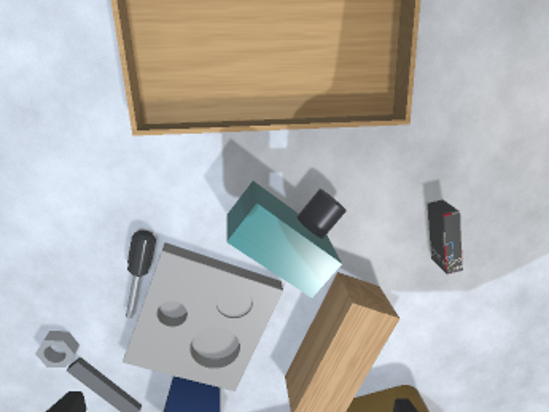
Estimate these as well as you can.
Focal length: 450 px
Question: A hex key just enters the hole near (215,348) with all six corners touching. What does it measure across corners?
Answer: 51 mm

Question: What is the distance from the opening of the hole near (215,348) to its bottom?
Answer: 17 mm

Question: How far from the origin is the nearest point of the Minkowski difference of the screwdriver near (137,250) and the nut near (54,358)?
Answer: 64 mm

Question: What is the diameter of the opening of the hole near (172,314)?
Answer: 29 mm

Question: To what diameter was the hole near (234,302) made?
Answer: 36 mm

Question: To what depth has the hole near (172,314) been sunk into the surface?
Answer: 17 mm

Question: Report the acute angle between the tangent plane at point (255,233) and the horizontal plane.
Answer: 0 deg

